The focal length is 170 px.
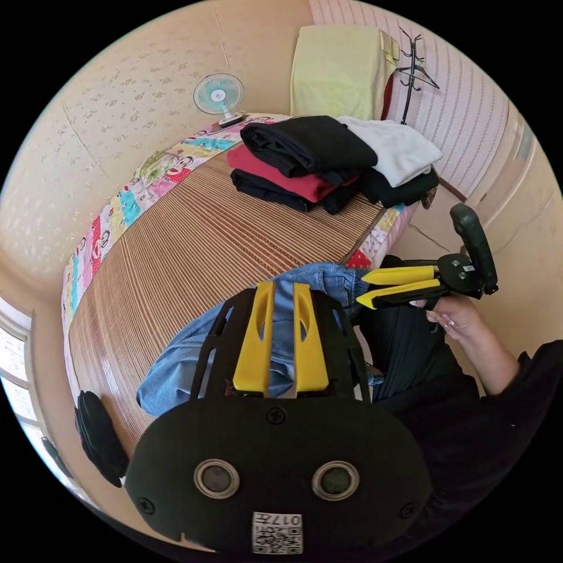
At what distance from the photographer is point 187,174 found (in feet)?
2.121

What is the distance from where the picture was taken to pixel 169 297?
1.300 feet

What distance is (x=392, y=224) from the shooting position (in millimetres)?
395

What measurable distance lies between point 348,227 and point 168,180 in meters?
0.954

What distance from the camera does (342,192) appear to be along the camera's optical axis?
1.276ft

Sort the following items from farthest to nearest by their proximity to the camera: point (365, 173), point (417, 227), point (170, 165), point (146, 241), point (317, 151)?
point (417, 227)
point (170, 165)
point (146, 241)
point (365, 173)
point (317, 151)

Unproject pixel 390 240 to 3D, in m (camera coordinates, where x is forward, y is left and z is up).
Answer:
(0.392, -0.298, 0.133)

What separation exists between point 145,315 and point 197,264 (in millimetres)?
225

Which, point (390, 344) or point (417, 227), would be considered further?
point (417, 227)

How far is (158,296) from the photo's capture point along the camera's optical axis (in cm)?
40.2

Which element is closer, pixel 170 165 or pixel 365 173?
pixel 365 173

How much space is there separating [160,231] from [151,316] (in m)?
0.331

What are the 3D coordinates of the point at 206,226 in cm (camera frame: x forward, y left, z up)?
(47.4, 24.4, 19.8)

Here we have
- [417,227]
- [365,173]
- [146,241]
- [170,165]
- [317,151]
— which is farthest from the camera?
[417,227]

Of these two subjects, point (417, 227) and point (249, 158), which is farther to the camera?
point (417, 227)

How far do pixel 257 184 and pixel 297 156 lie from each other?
7.56 inches

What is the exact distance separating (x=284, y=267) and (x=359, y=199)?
1.083ft

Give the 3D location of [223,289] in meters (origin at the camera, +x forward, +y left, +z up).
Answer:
(0.387, 0.145, -0.003)

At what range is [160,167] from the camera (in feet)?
2.413

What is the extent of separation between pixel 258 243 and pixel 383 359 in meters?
0.430

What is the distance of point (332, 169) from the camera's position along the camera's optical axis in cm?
30.3

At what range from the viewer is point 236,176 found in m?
0.468

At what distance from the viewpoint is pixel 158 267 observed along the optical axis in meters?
0.442
